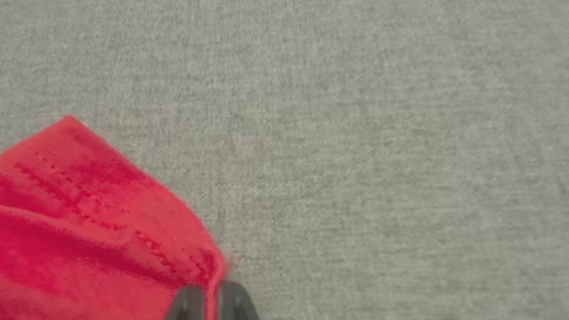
**Question:** Find out if the red hem at pixel [82, 184] is farther than 20 centimetres from the camera
**Answer:** no

**Question:** whats closer to the camera the spot at [466, 198] or the spot at [2, 21]
**Answer:** the spot at [466, 198]

**Question:** Quick one: depth of the spot at [493, 107]? Round it. Say it as you would aloud.
**Answer:** thirteen centimetres

**Question:** What is the direct line distance between the spot at [425, 305] and the red hem at pixel [82, 184]? Round it. Say it as you would aloud.
**Answer:** eight centimetres

**Question:** How much is the distance from the spot at [279, 207] to the spot at [493, 107]? Round it. Say it as you would aloud.
**Answer:** six centimetres

**Question:** distance from the spot at [2, 21] to the spot at [33, 245]? Round it. Say it as you would aloud.
**Answer:** nine centimetres

